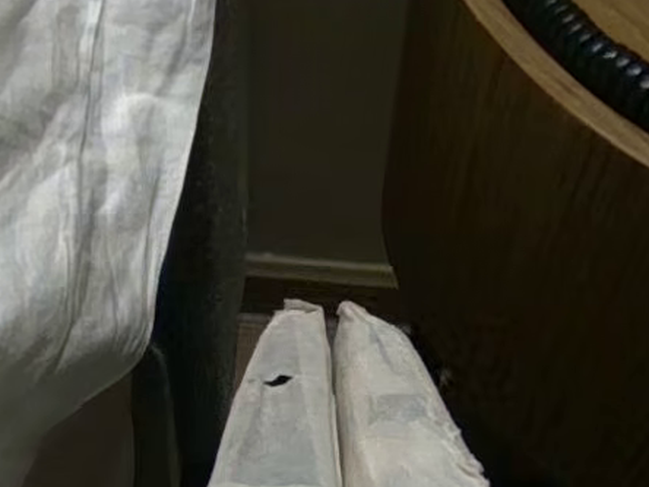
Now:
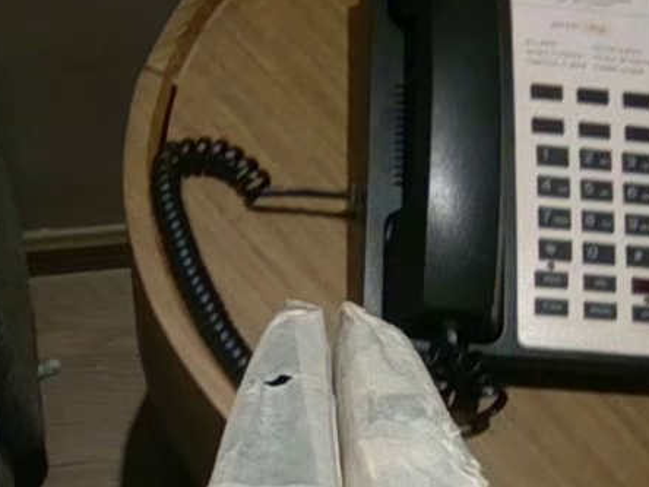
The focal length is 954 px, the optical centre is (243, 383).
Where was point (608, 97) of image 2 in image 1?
out of view
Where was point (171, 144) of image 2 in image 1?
out of view
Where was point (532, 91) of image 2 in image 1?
out of view
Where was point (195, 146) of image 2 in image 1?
out of view
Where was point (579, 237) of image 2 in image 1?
out of view
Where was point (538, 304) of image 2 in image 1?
out of view
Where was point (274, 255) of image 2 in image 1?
out of view
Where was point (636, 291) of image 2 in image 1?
out of view
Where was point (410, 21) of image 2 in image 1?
out of view
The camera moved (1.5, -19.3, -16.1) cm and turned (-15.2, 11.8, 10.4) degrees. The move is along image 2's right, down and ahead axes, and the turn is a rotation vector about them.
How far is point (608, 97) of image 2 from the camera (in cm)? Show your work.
In image 1: out of view, so can't triangulate
Depth ≈ 45.3 cm
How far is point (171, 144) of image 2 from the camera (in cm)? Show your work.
In image 1: out of view, so can't triangulate
Depth ≈ 47.2 cm
